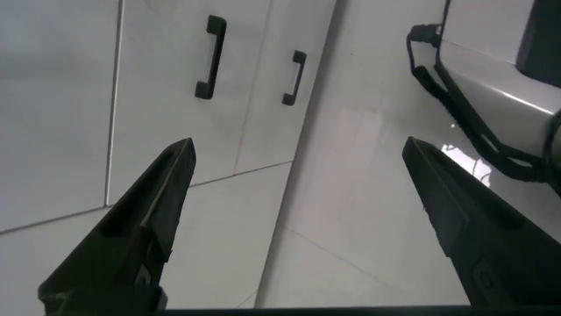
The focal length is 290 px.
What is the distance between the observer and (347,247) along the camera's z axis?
0.76 m

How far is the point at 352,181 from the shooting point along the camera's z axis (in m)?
0.73

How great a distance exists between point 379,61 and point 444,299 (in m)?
0.56

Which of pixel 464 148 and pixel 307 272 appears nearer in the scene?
pixel 464 148

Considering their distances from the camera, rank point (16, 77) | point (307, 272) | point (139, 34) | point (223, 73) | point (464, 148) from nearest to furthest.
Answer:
point (16, 77)
point (139, 34)
point (223, 73)
point (464, 148)
point (307, 272)

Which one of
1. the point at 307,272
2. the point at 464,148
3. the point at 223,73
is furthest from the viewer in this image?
the point at 307,272

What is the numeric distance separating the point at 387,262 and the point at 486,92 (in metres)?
0.46

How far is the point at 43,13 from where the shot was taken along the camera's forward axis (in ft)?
0.74

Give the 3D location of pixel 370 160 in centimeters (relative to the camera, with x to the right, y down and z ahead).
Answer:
(22.2, -0.6, 70.3)

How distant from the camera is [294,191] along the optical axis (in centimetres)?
82.2

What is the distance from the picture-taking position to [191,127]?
1.262 ft

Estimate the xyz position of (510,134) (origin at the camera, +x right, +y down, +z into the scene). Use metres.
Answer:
(0.322, -0.039, 0.398)

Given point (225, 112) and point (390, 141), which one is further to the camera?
point (390, 141)

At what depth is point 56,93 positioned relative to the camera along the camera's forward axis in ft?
0.82

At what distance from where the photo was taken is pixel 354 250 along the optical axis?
750mm

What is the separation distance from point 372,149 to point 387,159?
0.142ft

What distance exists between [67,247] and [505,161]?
57.0cm

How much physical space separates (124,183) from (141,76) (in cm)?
12.3

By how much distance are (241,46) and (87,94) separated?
0.694 ft

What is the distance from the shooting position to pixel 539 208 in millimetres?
559

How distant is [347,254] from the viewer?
76.1cm

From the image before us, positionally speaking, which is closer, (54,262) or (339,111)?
(54,262)

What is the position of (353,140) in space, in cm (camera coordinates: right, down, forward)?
(18.6, -5.6, 72.2)
